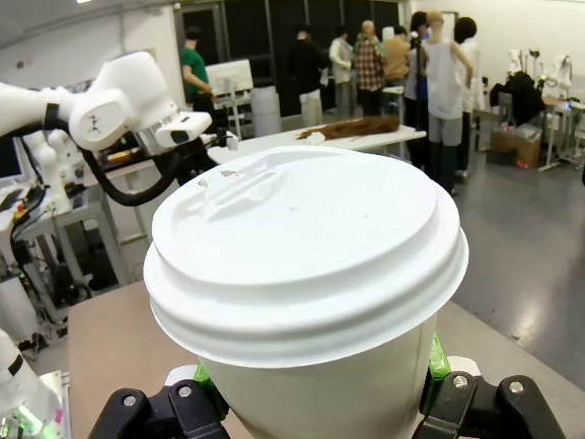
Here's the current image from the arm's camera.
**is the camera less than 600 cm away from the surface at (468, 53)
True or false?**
True.

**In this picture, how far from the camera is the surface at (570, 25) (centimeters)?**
346.5 cm.

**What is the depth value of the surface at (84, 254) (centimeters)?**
244.6 cm, roughly.

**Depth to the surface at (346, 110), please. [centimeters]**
Around 545.2 cm.

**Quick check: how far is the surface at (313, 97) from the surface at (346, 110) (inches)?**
approx 46.9 in

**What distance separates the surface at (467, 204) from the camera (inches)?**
I'd estimate 125.1 in.

